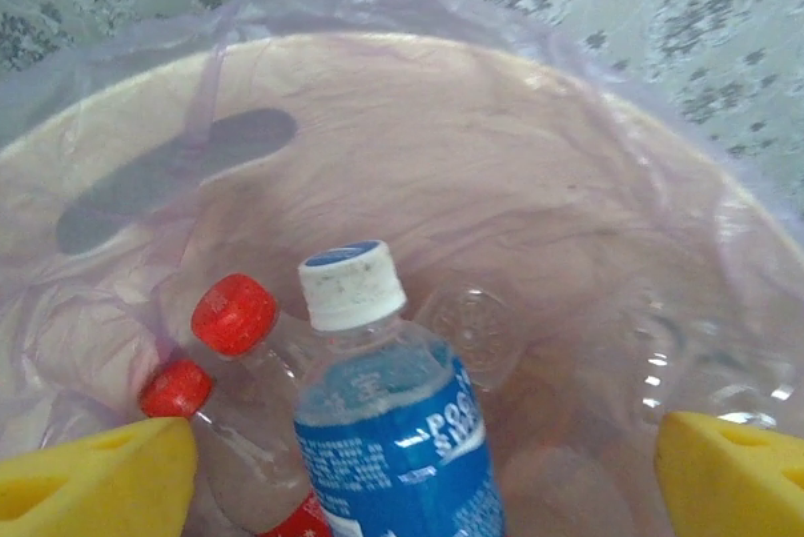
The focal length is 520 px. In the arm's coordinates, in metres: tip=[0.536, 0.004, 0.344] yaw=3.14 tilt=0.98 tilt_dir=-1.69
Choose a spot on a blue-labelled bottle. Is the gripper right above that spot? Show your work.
Blue-labelled bottle: at (396, 448)
Where the gripper would land: (384, 483)
Gap right in the image ≈ 0.003 m
Gap up in the image ≈ 0.009 m
Image right, in the arm's axes = (cos(yaw), sin(yaw)) = (cos(3.14), sin(3.14)) = (-1.000, 0.002)
Image up, in the arm's axes = (-sin(yaw), cos(yaw)) = (-0.002, -1.000)
Move = gap right × image right + gap up × image up = 0.003 × (-1.000, 0.002) + 0.009 × (-0.002, -1.000) = (-0.003, -0.009) m
Target = tip + move = (0.536, 0.004) + (-0.003, -0.009) = (0.533, -0.005) m
Length of the move = √((-0.003)² + (-0.009)²) = 0.009 m
Lined up (within 0.02 m)? 0.009 < 0.02, so yes
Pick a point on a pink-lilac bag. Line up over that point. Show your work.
Pink-lilac bag: at (541, 196)
Where the gripper would land: (384, 483)
Gap right in the image ≈ 0.063 m
Gap up in the image ≈ 0.111 m
Image right, in the arm's axes = (cos(yaw), sin(yaw)) = (cos(3.14), sin(3.14)) = (-1.000, 0.002)
Image up, in the arm's axes = (-sin(yaw), cos(yaw)) = (-0.002, -1.000)
Move = gap right × image right + gap up × image up = 0.063 × (-1.000, 0.002) + 0.111 × (-0.002, -1.000) = (-0.063, -0.111) m
Target = tip + move = (0.536, 0.004) + (-0.063, -0.111) = (0.473, -0.107) m
Length of the move = √((-0.063)² + (-0.111)²) = 0.128 m
Already lined up (within 0.02 m)? 0.128 ≥ 0.02, so no
